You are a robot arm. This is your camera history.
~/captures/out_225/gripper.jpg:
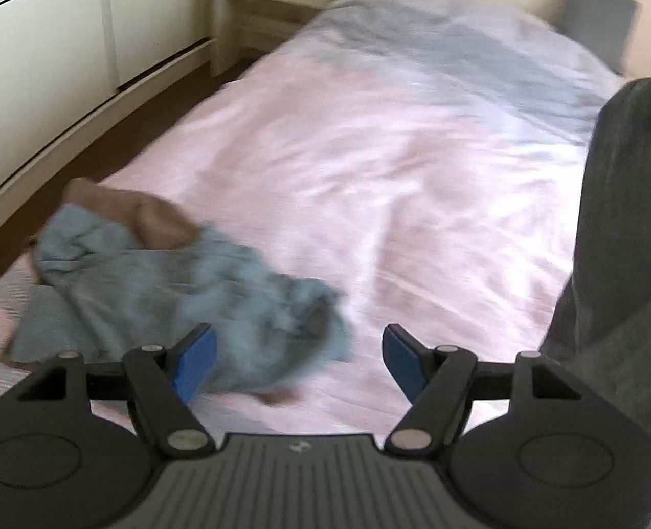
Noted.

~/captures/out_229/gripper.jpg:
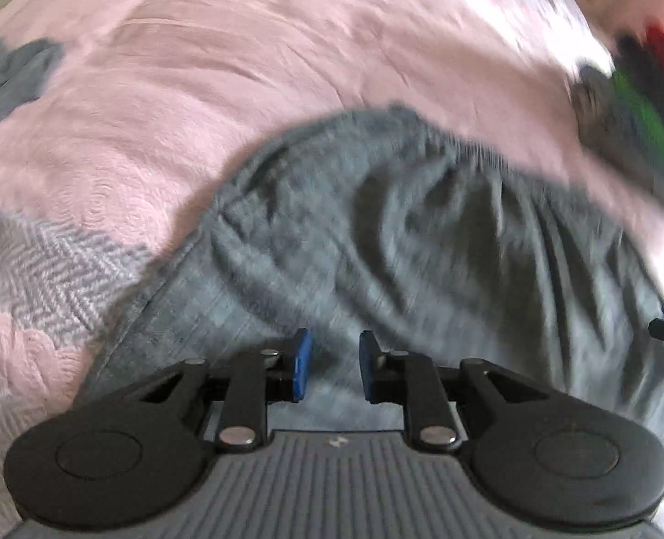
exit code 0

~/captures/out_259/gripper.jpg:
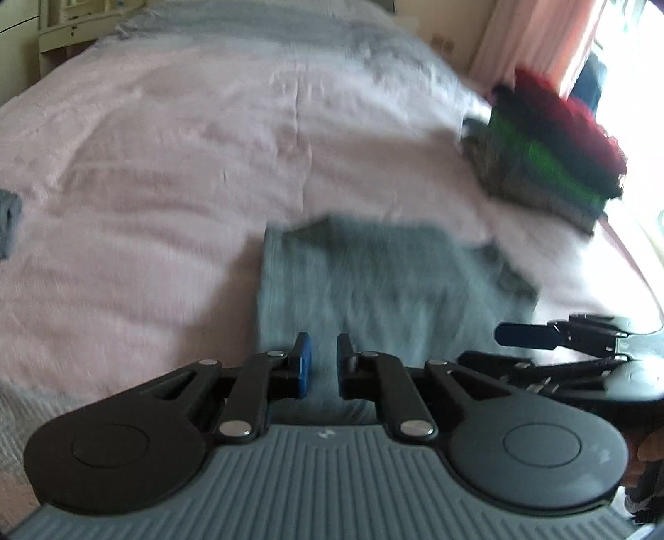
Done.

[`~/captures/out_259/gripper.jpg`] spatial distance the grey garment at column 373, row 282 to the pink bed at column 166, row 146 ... 0.290 meters
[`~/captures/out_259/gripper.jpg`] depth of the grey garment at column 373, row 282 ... 0.231 meters
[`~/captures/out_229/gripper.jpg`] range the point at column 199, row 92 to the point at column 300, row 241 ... 0.155 meters
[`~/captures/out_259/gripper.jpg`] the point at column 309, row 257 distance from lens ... 0.237 meters
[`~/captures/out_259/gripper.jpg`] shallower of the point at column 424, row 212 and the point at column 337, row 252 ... The point at column 337, row 252
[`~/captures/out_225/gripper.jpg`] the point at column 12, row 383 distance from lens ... 0.323 meters
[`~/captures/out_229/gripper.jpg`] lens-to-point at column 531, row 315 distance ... 0.201 meters
